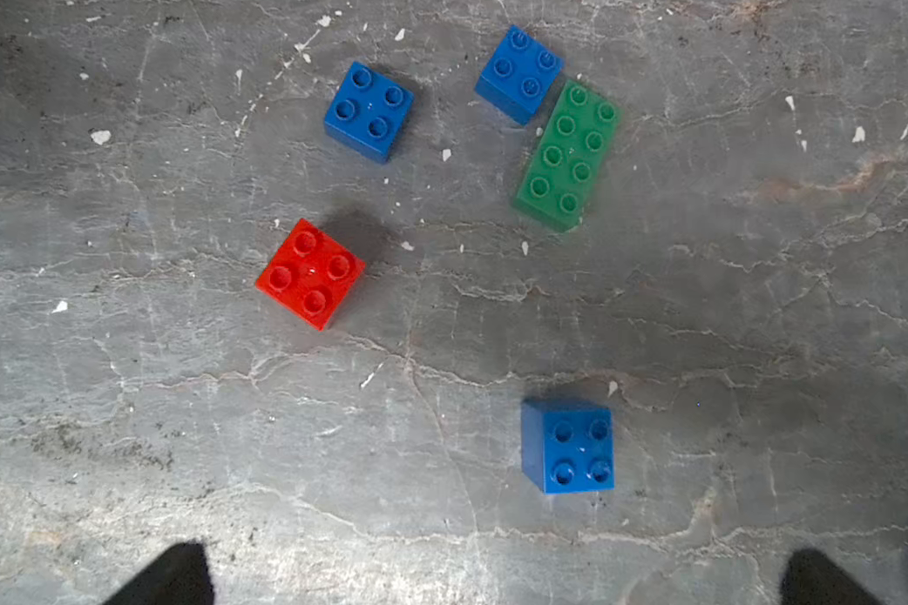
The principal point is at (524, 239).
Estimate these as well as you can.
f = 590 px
Input: How would the fingertips need to move, in mm along the camera axes x forward, y left, z up, to reach the red square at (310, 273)? Give x, y, z.
Output: (144, 79, 38)
